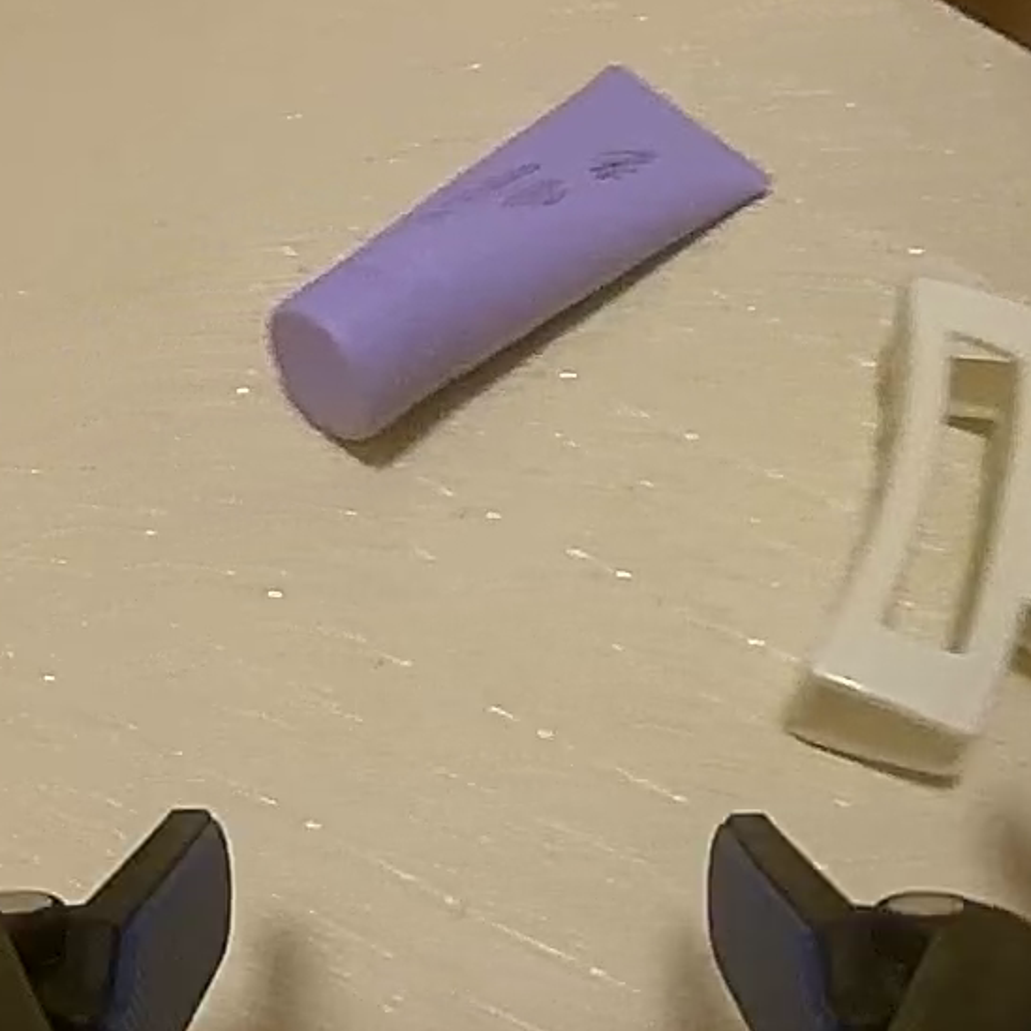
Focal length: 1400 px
To drag the white clip away from the purple tube, should I pull it leftward in the picture? Answer: no
For someone behind the camera facing the same way, is the white clip on their right-hand side? Answer: yes
If a scanner read this picture from top to bottom, which of the purple tube or the white clip would get scanned last? Answer: the white clip
